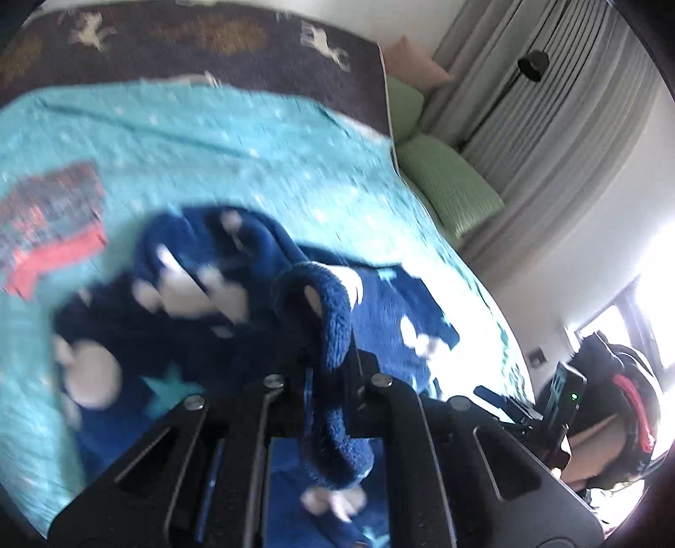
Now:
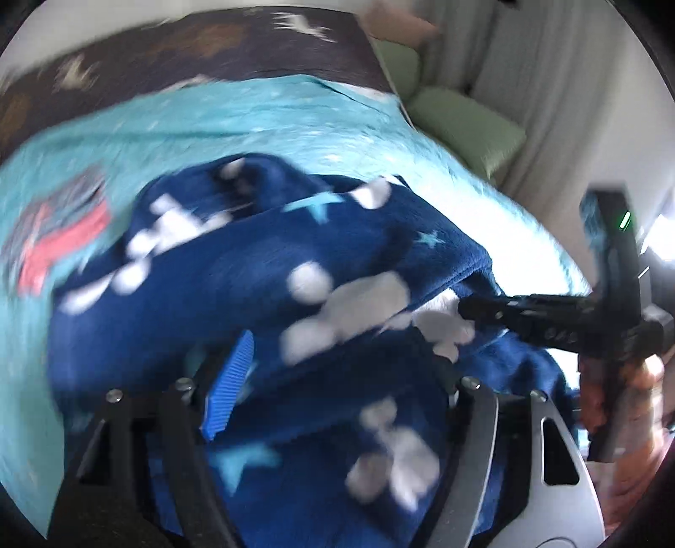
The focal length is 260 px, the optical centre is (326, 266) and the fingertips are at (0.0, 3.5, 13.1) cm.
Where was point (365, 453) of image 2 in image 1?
[314, 484]
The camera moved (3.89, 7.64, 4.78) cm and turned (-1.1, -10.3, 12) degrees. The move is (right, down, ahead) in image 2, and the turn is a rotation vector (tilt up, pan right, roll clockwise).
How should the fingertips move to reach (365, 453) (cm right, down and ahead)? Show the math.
Same point in image 1: (314, 484)
Lens distortion: too large to triangulate
Depth by eye ≈ 12.4 cm
Right of the camera ≈ 2.4 cm
Down from the camera ≈ 11.2 cm
From the fingertips = (right, down, depth) - fingertips = (2.4, 11.2, 12.4) - (0.0, 3.5, 13.1) = (2.4, 7.7, -0.7) cm
Is that point where the fingertips would close? no
